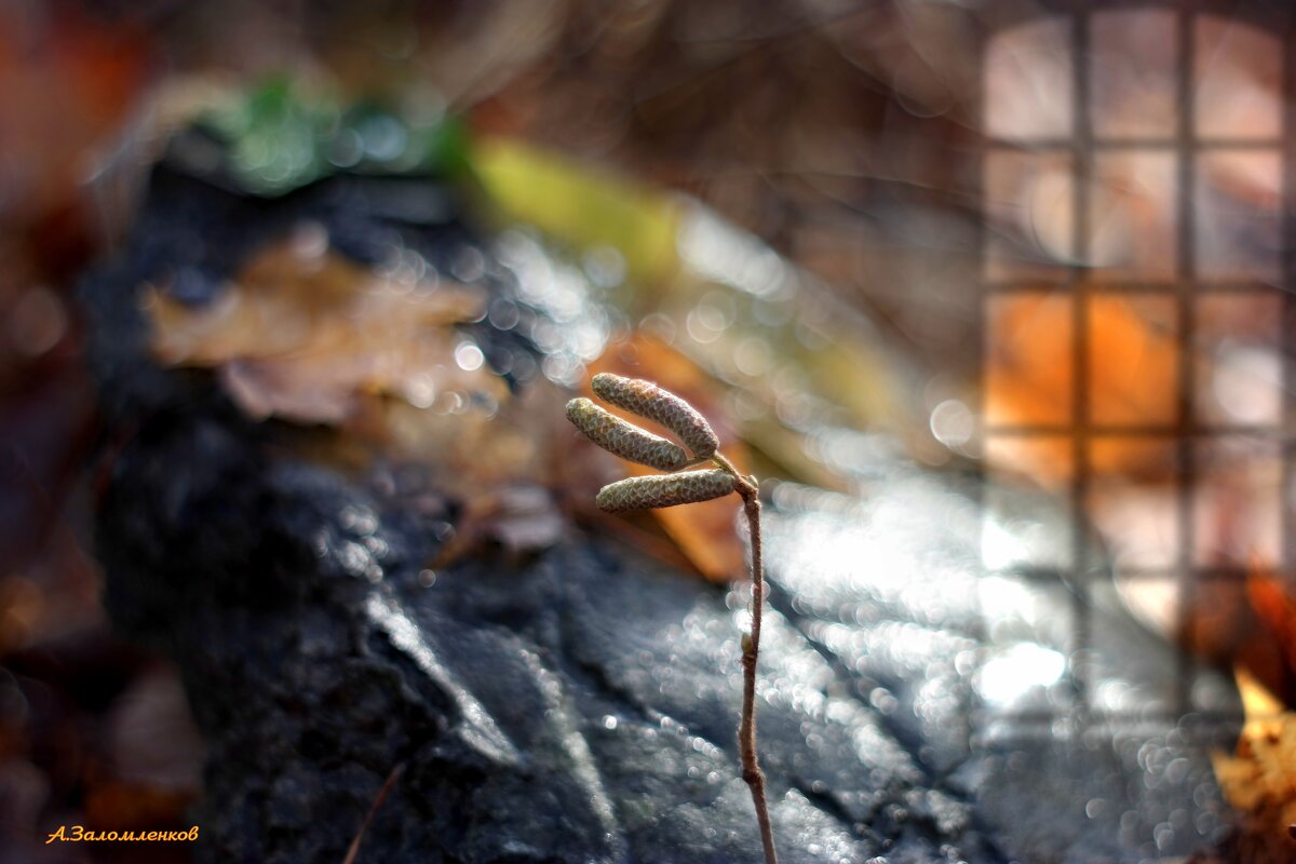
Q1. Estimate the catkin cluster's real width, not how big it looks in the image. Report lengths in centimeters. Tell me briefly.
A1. About 2.7 cm.

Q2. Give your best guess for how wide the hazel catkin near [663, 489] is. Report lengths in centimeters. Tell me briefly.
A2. About 0.5 cm across.

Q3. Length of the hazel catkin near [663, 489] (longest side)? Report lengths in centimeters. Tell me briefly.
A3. I'd say 2.3 cm.

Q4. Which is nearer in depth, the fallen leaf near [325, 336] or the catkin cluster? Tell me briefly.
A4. The catkin cluster is in front.

